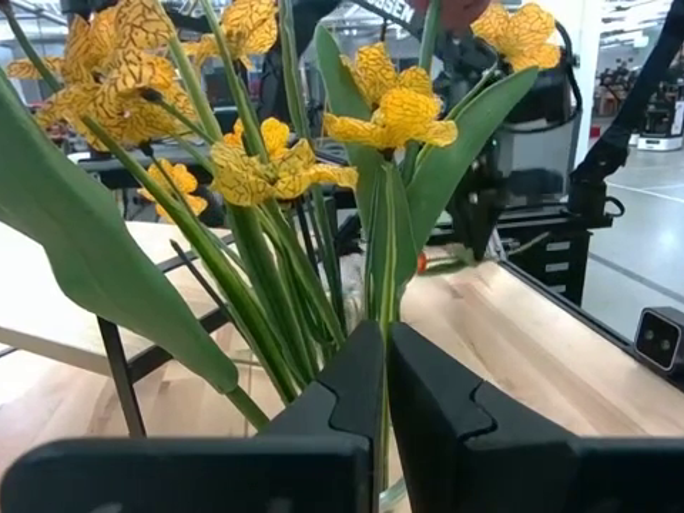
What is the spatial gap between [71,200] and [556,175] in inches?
19.98

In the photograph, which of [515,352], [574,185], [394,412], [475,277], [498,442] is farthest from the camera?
[574,185]

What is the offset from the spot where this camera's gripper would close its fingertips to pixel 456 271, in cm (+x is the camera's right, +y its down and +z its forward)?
(16.3, 0.2, 58.6)

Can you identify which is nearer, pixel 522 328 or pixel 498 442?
pixel 498 442

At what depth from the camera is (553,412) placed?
37.8cm

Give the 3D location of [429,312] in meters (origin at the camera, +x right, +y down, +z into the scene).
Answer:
(0.109, 0.070, 0.571)

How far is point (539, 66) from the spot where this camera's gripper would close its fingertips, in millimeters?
140

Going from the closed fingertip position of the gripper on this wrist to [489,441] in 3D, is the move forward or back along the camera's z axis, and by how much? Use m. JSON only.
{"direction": "back", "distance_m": 0.054}

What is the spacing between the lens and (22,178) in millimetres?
84

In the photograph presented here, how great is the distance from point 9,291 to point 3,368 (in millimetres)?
254

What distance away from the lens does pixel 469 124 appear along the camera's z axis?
0.166m

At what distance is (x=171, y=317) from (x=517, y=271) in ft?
2.098

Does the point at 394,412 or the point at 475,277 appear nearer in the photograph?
the point at 394,412

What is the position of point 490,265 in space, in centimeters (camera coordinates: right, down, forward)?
(22.8, 1.4, 70.6)

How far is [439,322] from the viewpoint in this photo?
1.786 feet

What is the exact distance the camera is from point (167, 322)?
0.116 metres

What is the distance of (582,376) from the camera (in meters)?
0.419

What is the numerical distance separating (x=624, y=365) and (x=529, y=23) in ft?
1.236

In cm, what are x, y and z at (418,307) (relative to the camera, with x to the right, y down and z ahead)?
(9.7, 6.4, 58.7)

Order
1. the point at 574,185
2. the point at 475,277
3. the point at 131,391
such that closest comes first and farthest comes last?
the point at 131,391
the point at 475,277
the point at 574,185

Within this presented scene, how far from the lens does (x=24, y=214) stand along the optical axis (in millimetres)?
89

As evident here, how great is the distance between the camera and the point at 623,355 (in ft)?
1.497

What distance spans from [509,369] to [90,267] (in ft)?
1.359

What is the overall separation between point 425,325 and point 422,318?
17 millimetres

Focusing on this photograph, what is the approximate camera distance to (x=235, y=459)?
34 mm

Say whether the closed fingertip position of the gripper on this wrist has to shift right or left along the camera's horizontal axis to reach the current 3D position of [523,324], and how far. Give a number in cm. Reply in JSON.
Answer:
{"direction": "right", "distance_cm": 19.8}

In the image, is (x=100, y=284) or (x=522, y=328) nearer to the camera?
(x=100, y=284)
